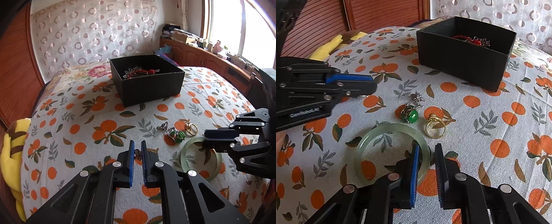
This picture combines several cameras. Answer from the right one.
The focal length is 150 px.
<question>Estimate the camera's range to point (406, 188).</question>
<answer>about 7.2 cm</answer>
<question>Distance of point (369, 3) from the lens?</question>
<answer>about 72.6 cm</answer>
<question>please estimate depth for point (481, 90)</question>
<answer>about 17.3 cm</answer>
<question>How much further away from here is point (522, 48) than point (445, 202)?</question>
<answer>about 74.3 cm</answer>
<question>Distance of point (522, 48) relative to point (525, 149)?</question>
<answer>about 112.1 cm</answer>
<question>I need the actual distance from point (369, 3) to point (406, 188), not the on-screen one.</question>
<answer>about 104.1 cm</answer>
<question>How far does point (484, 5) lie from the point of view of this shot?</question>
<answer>about 138.1 cm</answer>
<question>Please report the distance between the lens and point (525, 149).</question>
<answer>about 11.3 cm</answer>
